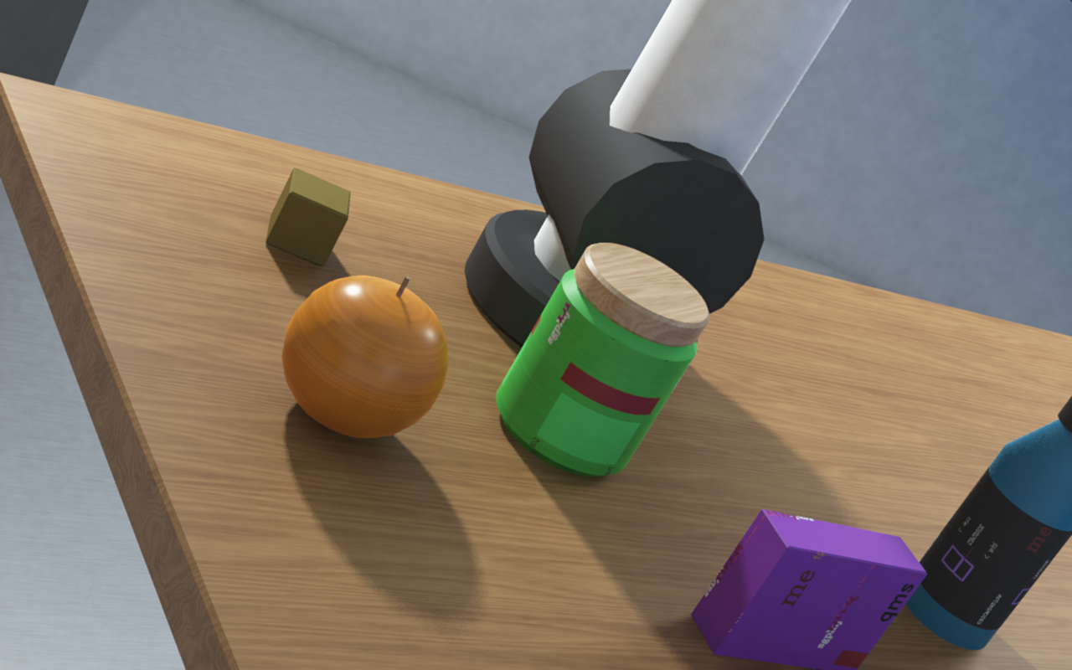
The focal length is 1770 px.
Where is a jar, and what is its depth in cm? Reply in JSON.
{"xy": [602, 360], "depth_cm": 86.1}
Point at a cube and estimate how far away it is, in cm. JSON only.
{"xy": [308, 217], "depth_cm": 93.9}
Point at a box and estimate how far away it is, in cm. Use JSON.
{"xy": [806, 593], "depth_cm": 81.4}
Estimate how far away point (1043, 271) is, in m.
4.33
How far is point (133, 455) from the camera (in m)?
0.75
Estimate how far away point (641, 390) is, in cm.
87.1
